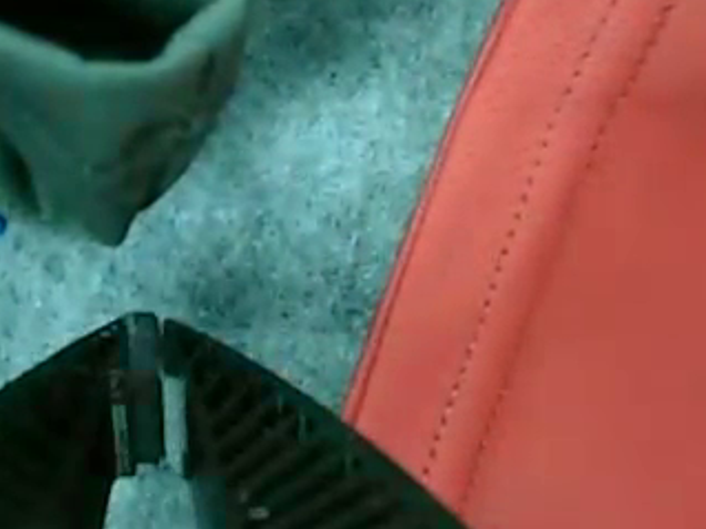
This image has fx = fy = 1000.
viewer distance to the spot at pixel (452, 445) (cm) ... 14.4
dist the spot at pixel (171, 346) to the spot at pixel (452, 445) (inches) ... 1.7
